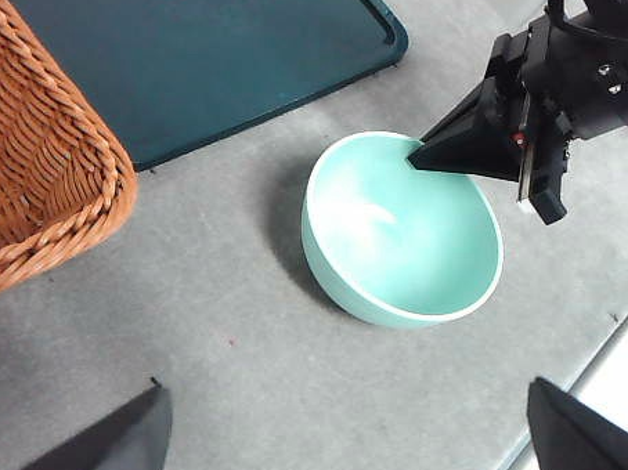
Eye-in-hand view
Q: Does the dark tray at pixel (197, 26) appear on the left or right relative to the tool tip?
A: left
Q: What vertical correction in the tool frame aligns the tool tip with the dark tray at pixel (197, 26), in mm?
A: up 62
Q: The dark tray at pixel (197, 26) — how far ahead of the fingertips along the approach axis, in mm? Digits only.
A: 336
